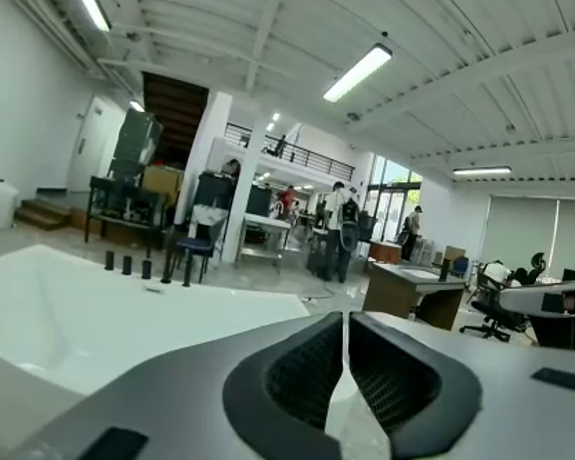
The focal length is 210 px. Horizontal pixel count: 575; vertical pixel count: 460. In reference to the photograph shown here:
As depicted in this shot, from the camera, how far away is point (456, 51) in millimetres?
1120

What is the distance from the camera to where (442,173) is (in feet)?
13.49

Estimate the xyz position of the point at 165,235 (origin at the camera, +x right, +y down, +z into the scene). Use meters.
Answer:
(-1.866, 0.105, 3.135)

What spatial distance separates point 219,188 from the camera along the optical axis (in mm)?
3497

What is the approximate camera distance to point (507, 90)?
1137mm

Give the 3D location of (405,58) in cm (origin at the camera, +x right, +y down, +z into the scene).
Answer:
(114.6, -183.4, 153.3)

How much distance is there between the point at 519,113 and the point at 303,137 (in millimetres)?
4213

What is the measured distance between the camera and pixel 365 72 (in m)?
1.65

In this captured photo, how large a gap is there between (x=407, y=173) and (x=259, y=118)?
3.70m

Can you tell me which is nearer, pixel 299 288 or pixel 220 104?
pixel 299 288

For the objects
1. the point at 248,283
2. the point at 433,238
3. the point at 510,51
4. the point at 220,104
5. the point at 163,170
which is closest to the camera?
the point at 510,51

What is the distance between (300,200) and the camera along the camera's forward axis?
4.86m

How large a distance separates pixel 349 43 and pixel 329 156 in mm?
3053

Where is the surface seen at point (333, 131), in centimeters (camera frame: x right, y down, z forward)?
(81.0, -185.5, 359.5)

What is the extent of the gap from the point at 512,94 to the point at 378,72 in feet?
5.41

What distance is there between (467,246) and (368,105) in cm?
423.6

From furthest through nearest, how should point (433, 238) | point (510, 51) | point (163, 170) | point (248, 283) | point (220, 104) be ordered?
point (433, 238)
point (220, 104)
point (163, 170)
point (248, 283)
point (510, 51)

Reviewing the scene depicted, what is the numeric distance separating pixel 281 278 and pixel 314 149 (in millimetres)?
3071

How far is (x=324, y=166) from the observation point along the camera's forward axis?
4674mm

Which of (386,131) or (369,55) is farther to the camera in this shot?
(386,131)

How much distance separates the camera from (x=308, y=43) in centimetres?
185.0

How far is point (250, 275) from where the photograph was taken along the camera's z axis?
3042mm

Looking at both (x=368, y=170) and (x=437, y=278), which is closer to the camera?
(x=437, y=278)
